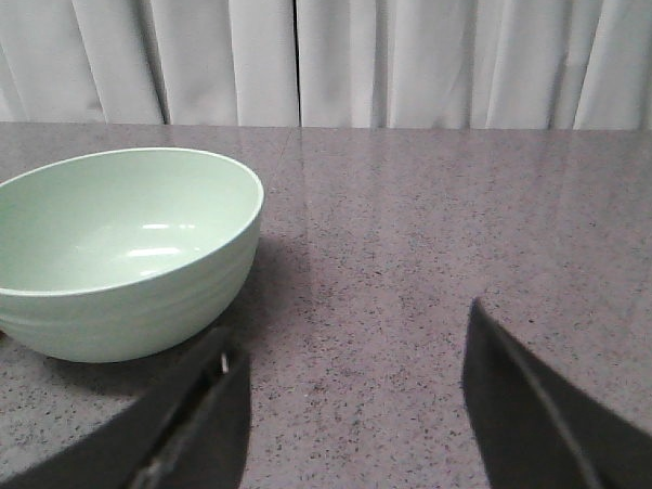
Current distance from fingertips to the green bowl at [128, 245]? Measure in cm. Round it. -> My estimate: 38 centimeters.
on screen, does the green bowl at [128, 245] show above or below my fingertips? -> The green bowl at [128, 245] appears above the fingertips in the photo.
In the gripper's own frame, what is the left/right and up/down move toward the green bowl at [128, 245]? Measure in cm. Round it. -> It's 19 centimeters to the left and 11 centimeters down in the gripper's frame.
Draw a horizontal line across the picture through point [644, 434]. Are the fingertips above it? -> Yes.
